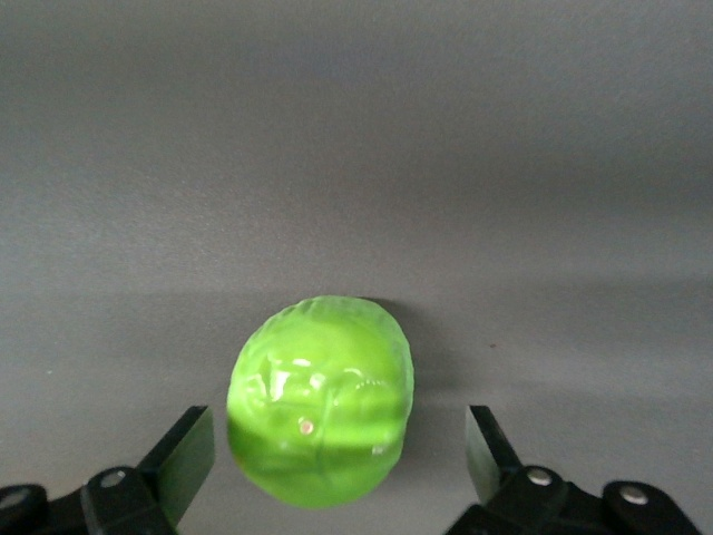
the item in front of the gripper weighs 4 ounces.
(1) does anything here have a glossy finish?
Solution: yes, the roundish object has shiny highlights on it.
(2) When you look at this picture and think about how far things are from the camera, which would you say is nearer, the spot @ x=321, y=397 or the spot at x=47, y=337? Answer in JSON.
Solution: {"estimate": "spot @ x=321, y=397"}
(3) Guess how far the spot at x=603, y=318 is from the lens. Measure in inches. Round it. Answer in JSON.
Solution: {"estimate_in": 7}
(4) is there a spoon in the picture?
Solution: no, no spoon here.
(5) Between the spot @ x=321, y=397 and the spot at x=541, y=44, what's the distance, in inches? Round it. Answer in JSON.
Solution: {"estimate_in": 7}
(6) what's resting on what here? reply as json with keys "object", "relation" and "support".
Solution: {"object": "round green object", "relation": "on", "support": "grey surface"}
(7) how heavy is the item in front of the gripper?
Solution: 4 ounces
